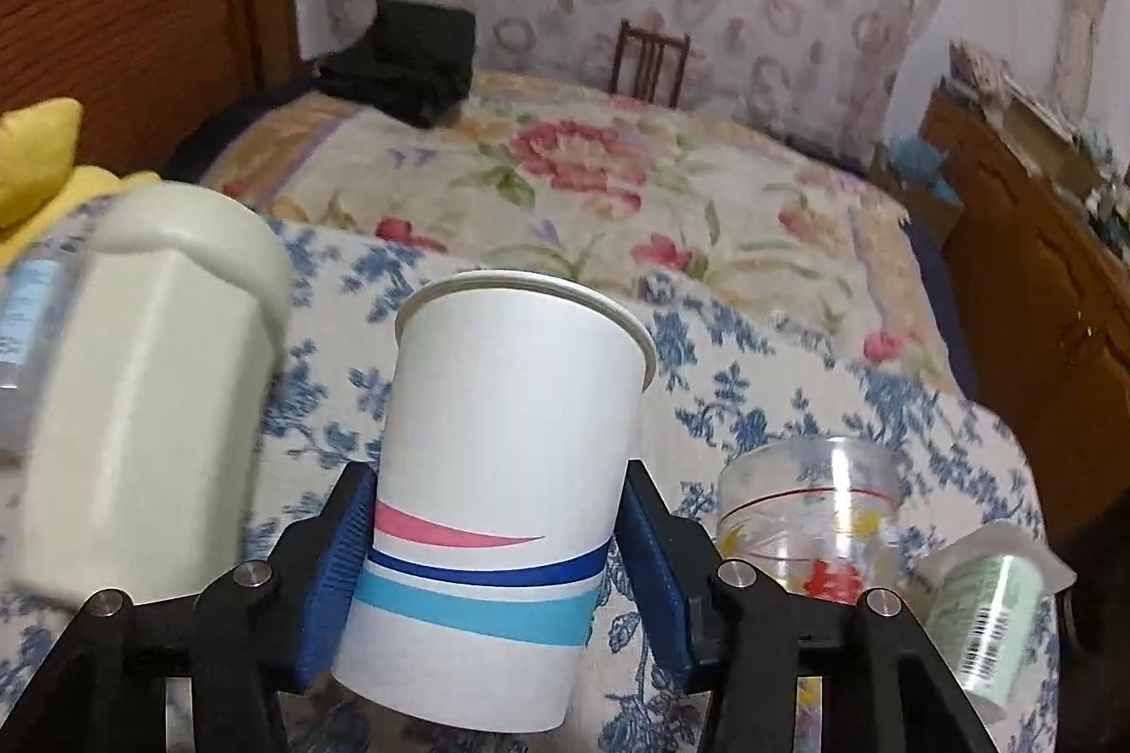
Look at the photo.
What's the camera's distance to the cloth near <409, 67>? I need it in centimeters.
93.3cm.
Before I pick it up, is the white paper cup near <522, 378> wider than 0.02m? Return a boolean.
True
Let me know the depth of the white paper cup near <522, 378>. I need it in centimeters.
9.4cm.
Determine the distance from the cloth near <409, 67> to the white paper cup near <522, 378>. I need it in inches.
39.9in.
